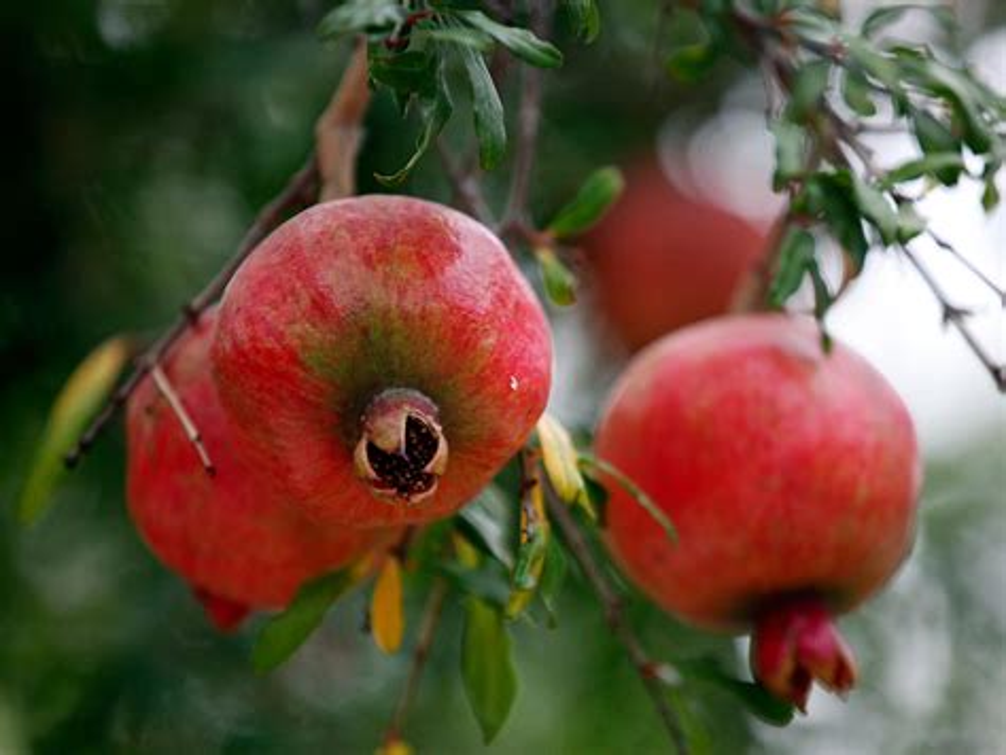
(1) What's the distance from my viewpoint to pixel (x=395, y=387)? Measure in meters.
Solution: 0.549 m
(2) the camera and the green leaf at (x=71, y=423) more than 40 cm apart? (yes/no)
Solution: yes
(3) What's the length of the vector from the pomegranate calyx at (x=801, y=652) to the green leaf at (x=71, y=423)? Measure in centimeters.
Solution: 20.5 cm
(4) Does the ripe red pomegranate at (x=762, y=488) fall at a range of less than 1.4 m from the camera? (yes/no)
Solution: yes
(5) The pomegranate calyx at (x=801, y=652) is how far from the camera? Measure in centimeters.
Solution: 65.4 cm
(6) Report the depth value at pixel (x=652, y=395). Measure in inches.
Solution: 26.6 in
